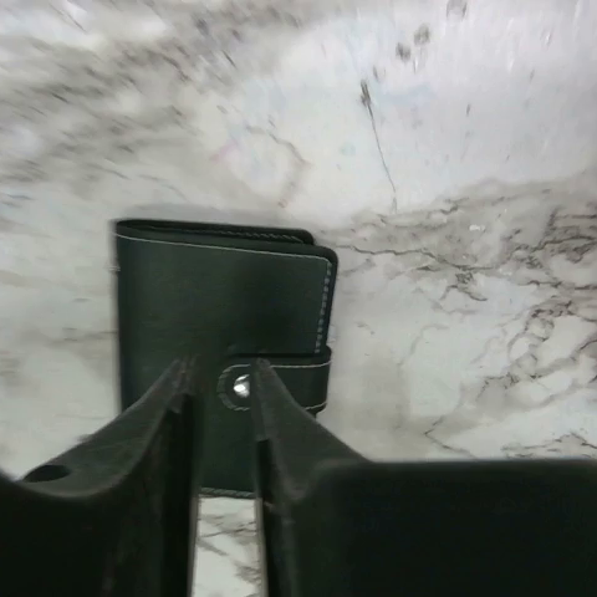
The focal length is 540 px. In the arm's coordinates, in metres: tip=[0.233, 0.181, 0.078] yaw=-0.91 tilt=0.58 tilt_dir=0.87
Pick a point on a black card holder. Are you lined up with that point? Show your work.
Black card holder: pixel (224, 286)
Going straight down, the gripper lands at: (246, 319)
Gap right in the picture ≈ -0.007 m
Gap up in the picture ≈ 0.012 m
Picture right, in the arm's axes = (cos(yaw), sin(yaw)) = (cos(-0.91), sin(-0.91)) = (0.614, -0.790)
Picture up, in the arm's axes = (-sin(yaw), cos(yaw)) = (0.790, 0.614)
Move = gap right · picture right + gap up · picture up = -0.007 · (0.614, -0.790) + 0.012 · (0.790, 0.614) = (0.005, 0.013) m
Goal = tip + move = (0.233, 0.181) + (0.005, 0.013) = (0.238, 0.194) m
Distance to move = √(0.005² + 0.013²) = 0.014 m
Lined up (within 0.02 m)? 0.014 < 0.02, so yes
